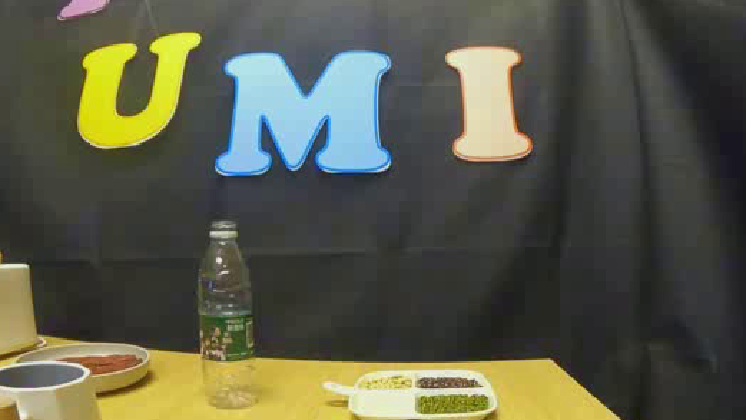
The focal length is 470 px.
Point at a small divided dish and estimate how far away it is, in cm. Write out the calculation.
Pixel: (387, 406)
Endpoints: (345, 397), (496, 397)
Span in pixels = 496 - 345 = 151 px
Real span ≈ 15.6 cm
Distance from the camera = focal length * real span / span in pixels = 470 * 15.6 / 151 = 48.6 cm
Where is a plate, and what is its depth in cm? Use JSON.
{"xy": [108, 382], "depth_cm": 46.3}
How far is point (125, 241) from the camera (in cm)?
81.4
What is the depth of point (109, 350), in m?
0.61
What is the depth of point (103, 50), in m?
0.80
